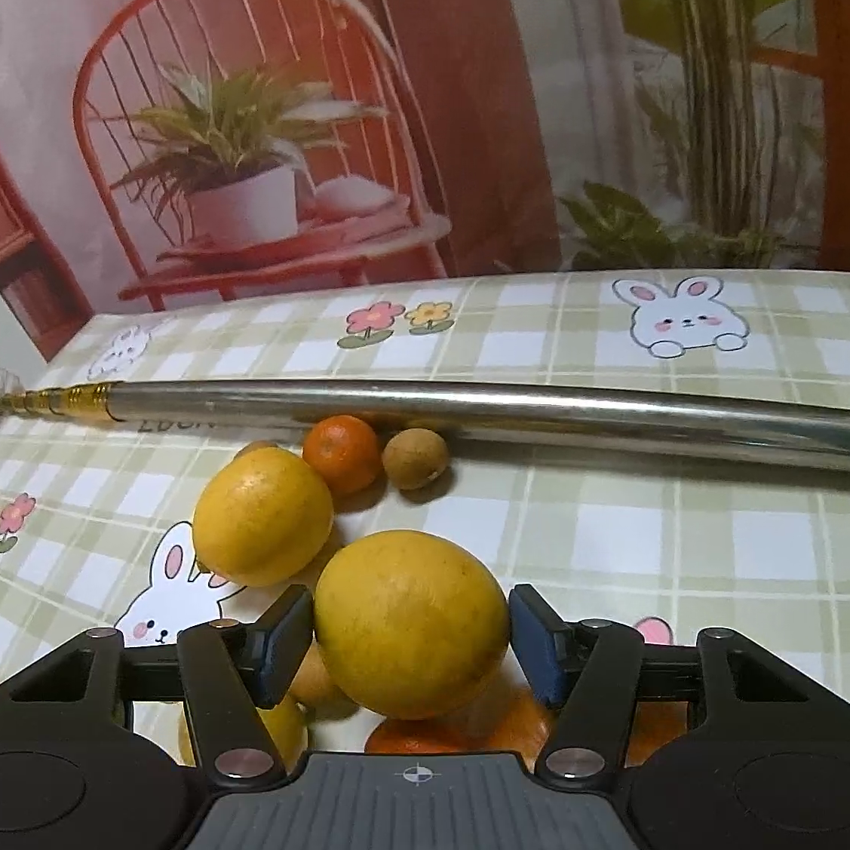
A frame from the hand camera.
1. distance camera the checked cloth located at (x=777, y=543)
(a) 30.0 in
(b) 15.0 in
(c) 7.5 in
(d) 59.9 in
(c) 7.5 in
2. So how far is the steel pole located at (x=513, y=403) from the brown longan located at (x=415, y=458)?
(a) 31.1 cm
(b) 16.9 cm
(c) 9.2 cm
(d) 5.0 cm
(d) 5.0 cm
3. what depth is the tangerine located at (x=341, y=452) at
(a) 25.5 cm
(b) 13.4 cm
(a) 25.5 cm
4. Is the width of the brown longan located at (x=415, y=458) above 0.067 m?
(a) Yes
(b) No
(b) No
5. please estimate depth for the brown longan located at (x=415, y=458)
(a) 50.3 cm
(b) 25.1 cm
(b) 25.1 cm
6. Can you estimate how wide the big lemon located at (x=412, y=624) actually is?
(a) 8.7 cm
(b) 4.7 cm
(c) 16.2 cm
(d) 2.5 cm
(b) 4.7 cm
